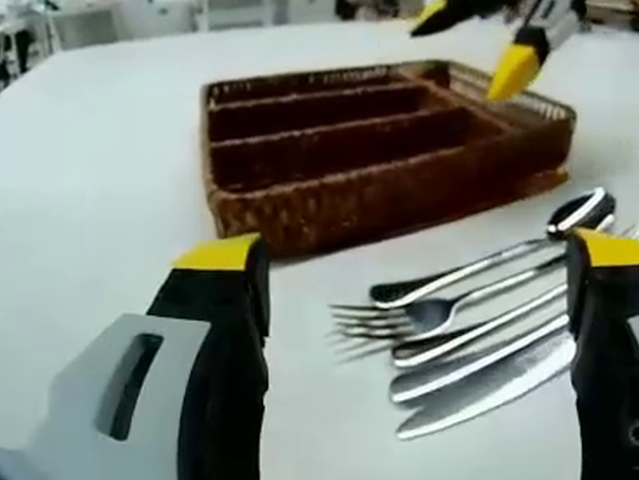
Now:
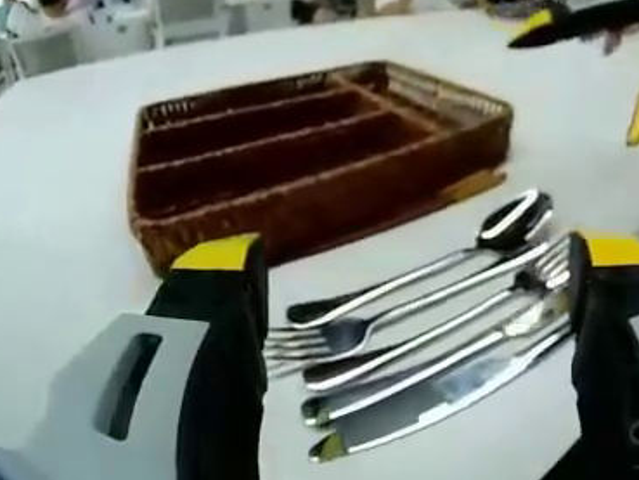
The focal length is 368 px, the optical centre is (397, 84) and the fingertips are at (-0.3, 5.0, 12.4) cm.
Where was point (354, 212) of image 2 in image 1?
[431, 199]
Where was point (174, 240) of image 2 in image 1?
[255, 214]
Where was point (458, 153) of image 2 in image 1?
[527, 151]
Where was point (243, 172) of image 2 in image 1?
[320, 154]
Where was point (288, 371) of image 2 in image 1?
[374, 349]
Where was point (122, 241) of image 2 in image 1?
[190, 214]
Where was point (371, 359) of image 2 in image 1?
[456, 337]
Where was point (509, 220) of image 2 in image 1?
[578, 216]
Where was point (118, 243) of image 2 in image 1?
[186, 216]
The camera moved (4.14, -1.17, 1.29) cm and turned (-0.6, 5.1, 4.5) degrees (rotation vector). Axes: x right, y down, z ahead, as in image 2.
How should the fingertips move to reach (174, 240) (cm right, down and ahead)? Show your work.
In image 1: (255, 214)
Lens distortion: too large to triangulate
Estimated depth ≈ 18.0 cm
Right of the camera ≈ -13.7 cm
Down from the camera ≈ 9.6 cm
From the fingertips = (right, down, depth) − fingertips = (-13.7, 9.6, 18.0) − (-0.3, 5.0, 12.4) = (-13.4, 4.6, 5.6) cm
Between the fingers? no
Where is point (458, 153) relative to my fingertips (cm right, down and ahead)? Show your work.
In image 1: (527, 151)
Lens distortion: too large to triangulate
Estimated depth ≈ 31.0 cm
Right of the camera ≈ 5.2 cm
Down from the camera ≈ 6.0 cm
From the fingertips = (right, down, depth) − fingertips = (5.2, 6.0, 31.0) − (-0.3, 5.0, 12.4) = (5.5, 1.0, 18.6) cm
Between the fingers? no
